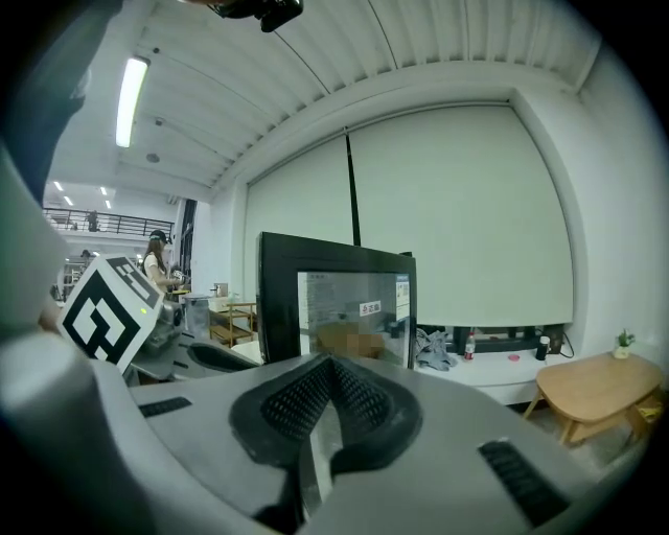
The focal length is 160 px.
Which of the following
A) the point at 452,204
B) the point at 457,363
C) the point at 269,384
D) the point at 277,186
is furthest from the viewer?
the point at 277,186

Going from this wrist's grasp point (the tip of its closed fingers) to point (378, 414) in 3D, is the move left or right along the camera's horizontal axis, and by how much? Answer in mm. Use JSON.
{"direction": "right", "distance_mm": 28}

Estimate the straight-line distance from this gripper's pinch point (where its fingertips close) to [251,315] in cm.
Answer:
182.2

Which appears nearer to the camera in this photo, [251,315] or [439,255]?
[439,255]

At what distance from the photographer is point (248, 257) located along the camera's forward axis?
2088 millimetres

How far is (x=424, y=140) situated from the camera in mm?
1028

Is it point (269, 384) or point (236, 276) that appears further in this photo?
point (236, 276)

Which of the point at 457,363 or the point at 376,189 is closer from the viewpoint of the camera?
the point at 457,363

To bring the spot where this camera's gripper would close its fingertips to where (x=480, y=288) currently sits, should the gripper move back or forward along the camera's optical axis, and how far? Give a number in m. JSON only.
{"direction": "forward", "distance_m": 0.764}

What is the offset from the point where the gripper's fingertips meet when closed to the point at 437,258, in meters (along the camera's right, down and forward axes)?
(0.748, -0.136, 0.918)

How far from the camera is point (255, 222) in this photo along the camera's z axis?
2.018 metres

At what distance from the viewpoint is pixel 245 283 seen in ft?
6.992

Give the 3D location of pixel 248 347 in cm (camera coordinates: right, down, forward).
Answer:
(-80.5, 72.2, 128.3)

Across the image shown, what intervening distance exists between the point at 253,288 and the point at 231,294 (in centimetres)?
39.3

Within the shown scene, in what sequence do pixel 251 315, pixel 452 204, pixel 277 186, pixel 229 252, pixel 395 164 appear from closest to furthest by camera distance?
pixel 452 204 < pixel 395 164 < pixel 251 315 < pixel 277 186 < pixel 229 252

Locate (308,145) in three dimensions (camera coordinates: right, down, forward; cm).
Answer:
(-30.2, -145.7, 156.1)

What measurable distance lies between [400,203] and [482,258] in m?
0.733

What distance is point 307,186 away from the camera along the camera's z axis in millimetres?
1582

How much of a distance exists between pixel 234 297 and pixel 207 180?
7.582ft

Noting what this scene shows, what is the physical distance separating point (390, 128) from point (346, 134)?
0.463 m

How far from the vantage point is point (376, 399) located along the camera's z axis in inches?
2.43

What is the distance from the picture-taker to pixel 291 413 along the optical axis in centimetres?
6.2

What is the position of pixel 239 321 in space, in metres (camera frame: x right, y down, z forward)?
(-1.231, 0.667, 1.826)

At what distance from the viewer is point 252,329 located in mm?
1704

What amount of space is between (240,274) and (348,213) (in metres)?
1.779

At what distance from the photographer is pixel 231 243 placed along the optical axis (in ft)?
6.624

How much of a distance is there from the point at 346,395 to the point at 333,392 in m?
0.017
